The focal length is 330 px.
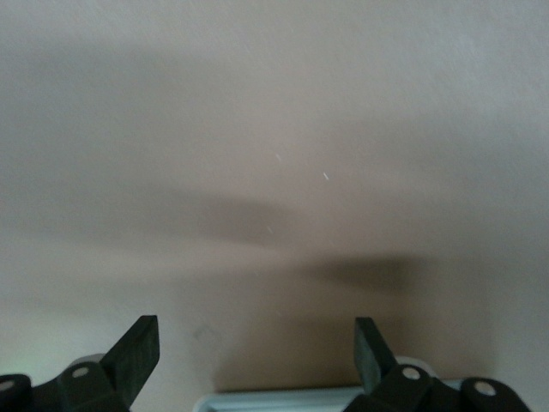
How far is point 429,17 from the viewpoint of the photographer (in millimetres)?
190

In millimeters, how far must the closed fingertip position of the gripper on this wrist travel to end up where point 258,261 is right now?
102

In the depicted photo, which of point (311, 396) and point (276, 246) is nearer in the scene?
point (276, 246)

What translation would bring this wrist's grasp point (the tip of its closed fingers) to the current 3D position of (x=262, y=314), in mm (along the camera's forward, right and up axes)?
(122, -2, -28)

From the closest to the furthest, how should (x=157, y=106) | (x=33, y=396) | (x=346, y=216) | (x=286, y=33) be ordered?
(x=33, y=396) → (x=286, y=33) → (x=157, y=106) → (x=346, y=216)

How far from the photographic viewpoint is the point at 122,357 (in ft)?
0.39

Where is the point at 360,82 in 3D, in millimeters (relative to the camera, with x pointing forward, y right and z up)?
(206, 52, 79)

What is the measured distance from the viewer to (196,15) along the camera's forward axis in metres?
0.20

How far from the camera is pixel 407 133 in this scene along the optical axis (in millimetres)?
217

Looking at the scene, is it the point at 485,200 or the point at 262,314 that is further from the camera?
the point at 262,314

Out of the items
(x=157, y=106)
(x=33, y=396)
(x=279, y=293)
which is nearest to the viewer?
(x=33, y=396)

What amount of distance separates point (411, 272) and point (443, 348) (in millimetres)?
87

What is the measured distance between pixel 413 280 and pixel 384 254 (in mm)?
35

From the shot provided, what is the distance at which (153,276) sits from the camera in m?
0.28

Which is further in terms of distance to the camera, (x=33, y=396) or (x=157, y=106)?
(x=157, y=106)

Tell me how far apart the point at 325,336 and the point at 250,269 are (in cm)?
9.3

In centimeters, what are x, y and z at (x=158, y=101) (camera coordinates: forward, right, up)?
(21.9, -7.9, 7.1)

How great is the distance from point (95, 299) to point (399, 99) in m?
0.29

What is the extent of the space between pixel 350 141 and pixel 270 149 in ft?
0.18

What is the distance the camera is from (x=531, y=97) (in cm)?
20.3

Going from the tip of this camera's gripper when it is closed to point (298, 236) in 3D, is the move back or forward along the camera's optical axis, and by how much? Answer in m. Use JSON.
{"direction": "forward", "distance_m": 0.088}

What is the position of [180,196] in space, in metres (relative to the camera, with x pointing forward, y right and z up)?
(0.245, -0.071, 0.010)

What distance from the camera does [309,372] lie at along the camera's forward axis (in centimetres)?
31.1

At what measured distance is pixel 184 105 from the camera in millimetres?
219

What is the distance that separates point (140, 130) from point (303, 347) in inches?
8.86

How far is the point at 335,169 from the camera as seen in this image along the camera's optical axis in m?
0.23

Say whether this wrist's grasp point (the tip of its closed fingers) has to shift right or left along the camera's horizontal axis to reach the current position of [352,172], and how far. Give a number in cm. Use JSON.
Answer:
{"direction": "right", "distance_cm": 6.2}
